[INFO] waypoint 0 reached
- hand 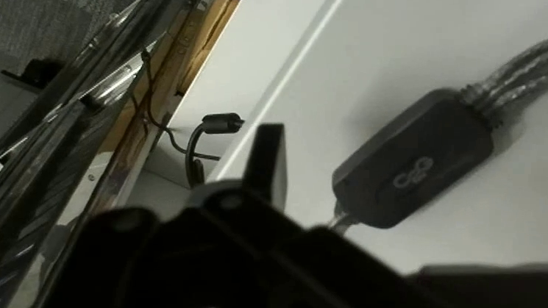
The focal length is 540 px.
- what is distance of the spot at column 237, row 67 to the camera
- 529 millimeters.
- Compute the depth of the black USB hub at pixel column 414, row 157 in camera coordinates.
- 170 millimeters.
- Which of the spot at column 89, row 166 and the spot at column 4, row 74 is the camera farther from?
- The spot at column 4, row 74.
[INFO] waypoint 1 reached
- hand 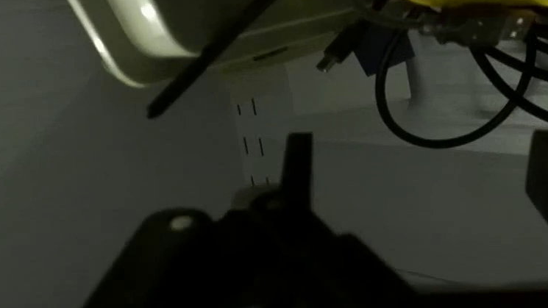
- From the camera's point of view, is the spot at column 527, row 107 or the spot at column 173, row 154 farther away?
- The spot at column 173, row 154.
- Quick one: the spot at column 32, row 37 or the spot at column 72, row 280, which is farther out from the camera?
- The spot at column 72, row 280.
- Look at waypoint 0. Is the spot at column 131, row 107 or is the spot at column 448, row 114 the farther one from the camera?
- The spot at column 131, row 107.
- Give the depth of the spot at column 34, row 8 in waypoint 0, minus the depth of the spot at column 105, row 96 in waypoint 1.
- 1257 millimeters.
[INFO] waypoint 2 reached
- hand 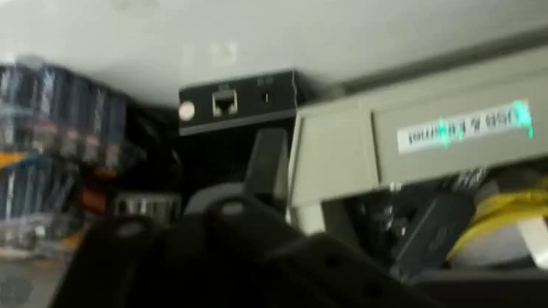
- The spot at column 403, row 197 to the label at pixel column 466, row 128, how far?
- 72 millimeters.
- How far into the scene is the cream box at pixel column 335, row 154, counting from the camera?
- 303 millimeters.
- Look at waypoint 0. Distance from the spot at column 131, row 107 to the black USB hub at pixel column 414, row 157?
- 473 millimeters.
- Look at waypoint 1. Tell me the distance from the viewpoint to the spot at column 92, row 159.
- 474 millimeters.
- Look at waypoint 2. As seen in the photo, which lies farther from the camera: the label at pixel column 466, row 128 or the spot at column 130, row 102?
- The spot at column 130, row 102.
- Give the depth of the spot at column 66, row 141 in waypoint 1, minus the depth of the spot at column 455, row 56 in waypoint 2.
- 112 millimeters.
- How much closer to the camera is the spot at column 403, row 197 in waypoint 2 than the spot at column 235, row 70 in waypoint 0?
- 200 millimeters.
